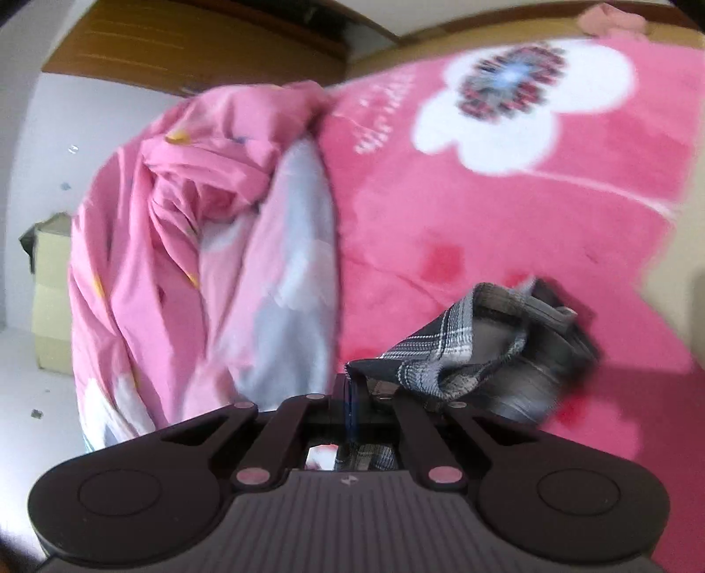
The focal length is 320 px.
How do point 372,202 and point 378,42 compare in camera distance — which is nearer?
point 372,202

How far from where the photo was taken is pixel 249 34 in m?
1.453

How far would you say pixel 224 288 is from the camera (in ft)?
1.922

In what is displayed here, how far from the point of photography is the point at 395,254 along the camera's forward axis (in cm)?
37.4

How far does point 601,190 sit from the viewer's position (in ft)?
0.602

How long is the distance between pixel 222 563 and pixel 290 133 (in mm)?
666

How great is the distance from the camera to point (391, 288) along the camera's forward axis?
0.371 m

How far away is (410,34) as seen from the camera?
1.231 m

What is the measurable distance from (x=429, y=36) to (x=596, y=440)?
5.596 feet

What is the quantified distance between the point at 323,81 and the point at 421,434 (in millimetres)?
2265

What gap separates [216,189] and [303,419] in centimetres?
62.0

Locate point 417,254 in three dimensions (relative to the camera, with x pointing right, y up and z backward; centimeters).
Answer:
(7.4, 4.8, -34.4)

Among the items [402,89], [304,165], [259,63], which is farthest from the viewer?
[259,63]

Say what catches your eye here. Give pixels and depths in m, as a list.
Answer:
- crumpled pink quilt (198, 243): 0.607 m

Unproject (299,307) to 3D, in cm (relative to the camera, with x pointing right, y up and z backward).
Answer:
(-6.5, -1.2, -42.5)

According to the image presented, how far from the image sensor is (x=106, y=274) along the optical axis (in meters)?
0.533

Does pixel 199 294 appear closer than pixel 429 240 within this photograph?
No

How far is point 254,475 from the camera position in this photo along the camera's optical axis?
56mm
